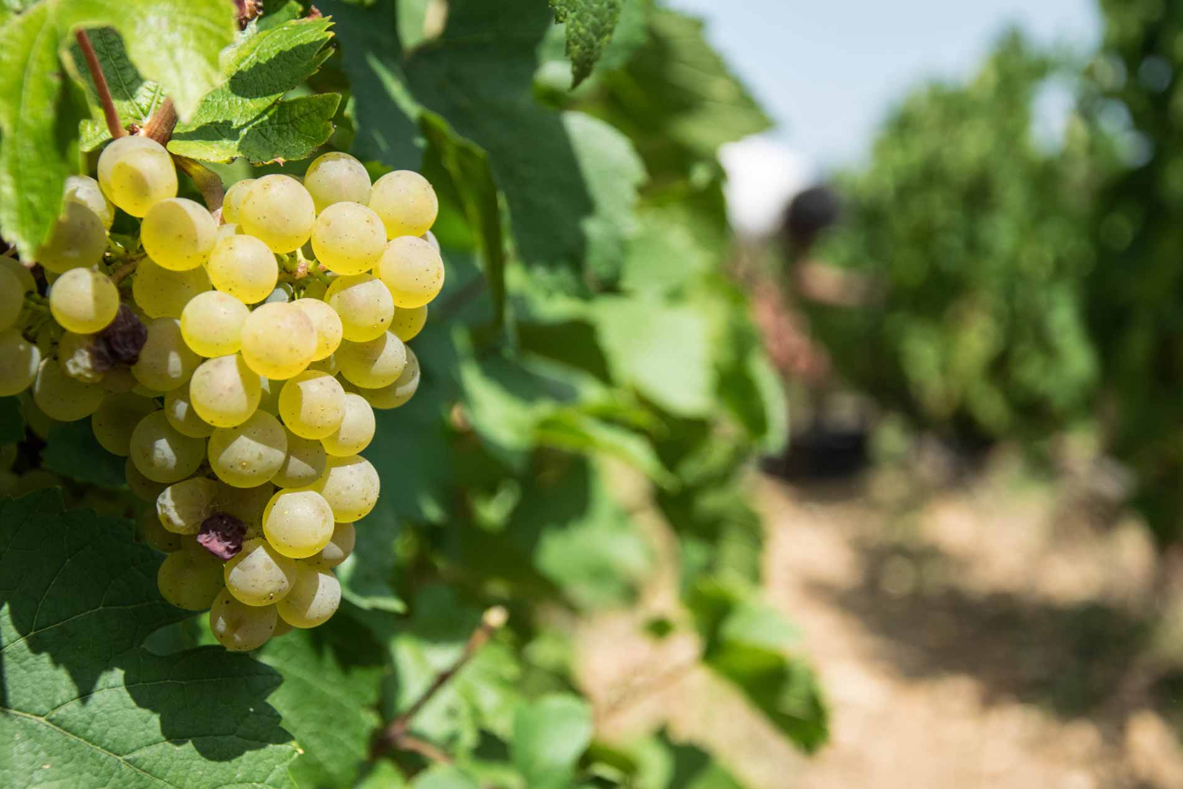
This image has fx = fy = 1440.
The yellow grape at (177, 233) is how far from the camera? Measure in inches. About 9.9 inches from the camera.
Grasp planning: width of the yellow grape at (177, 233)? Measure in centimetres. 1.4 centimetres wide.
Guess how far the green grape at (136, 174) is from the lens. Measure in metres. Roughly 0.252 metres.
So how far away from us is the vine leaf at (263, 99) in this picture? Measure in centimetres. Estimated at 27.4 centimetres.
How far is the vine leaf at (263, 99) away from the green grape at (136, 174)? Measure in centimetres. Straight line: 3.3 centimetres.
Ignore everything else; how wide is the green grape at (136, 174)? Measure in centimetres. It's about 1.4 centimetres across.
